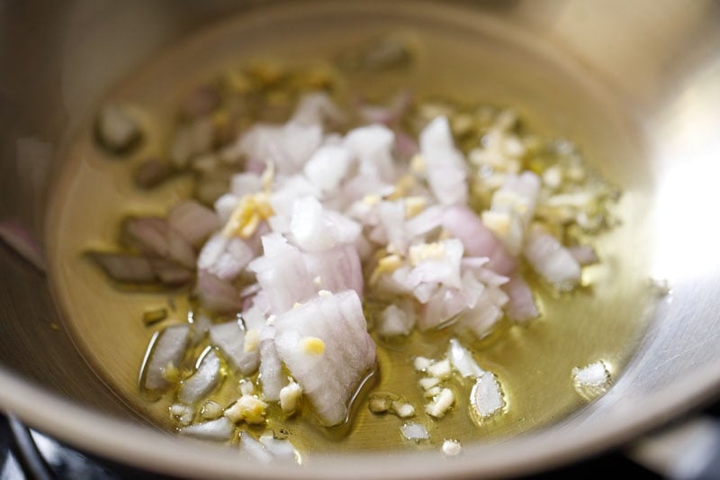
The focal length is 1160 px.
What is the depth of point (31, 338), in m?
0.182
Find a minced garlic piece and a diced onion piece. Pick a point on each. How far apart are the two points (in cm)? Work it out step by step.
Minced garlic piece: at (248, 215), depth ≈ 19.3 cm
Diced onion piece: at (337, 354), depth ≈ 17.6 cm
Difference in the image plane ≈ 2.6 cm
Depth difference = 19.3 − 17.6 = 1.7 cm
Distance = √(difference in the image plane² + depth difference²) = √(2.6² + 1.7²) = 3.1 cm
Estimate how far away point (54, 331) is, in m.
0.188
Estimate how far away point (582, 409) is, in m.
0.179
